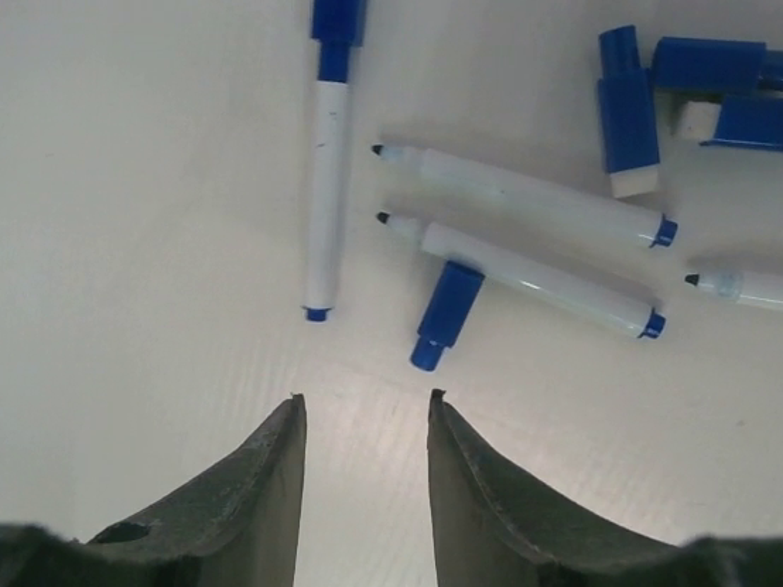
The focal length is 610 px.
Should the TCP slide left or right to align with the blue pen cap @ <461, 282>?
right
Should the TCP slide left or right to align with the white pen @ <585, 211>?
right
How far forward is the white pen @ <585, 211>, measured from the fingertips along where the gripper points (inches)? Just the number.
2.0
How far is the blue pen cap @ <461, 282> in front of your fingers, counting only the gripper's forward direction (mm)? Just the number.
43
